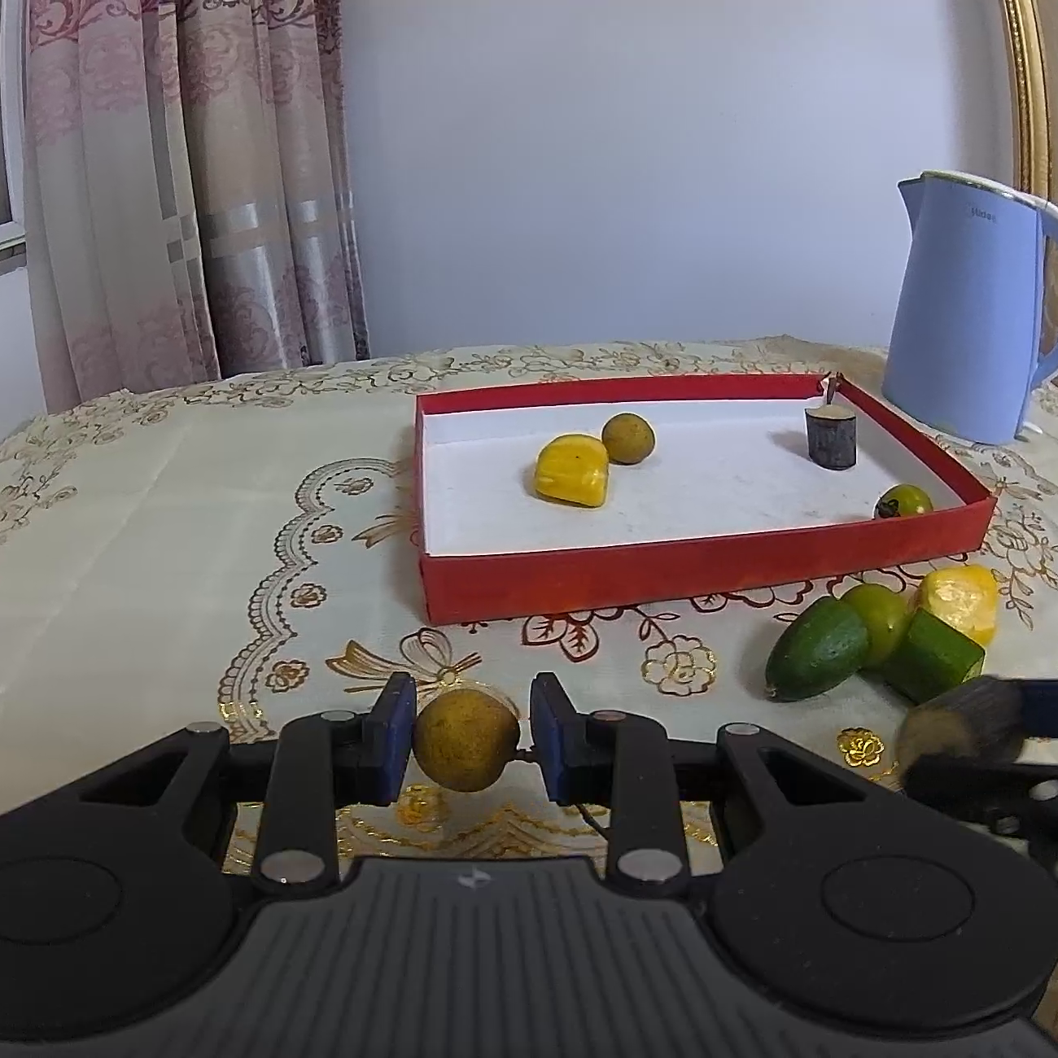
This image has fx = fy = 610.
Q1. In a horizontally flipped copy of this photo, which side would the blue kettle be on compared with the yellow chunk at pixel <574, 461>, right or left? Answer in JSON.
A1. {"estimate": "left"}

Q2. If the picture were rotated 90 degrees to the right, would the yellow chunk sit above or below the blue kettle? Answer in JSON.
A2. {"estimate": "above"}

Q3. To get rid of the part of the red tray at pixel <728, 509> with a single half-width crop, which side should I cut away, left or right? Answer in JSON.
A3. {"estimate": "right"}

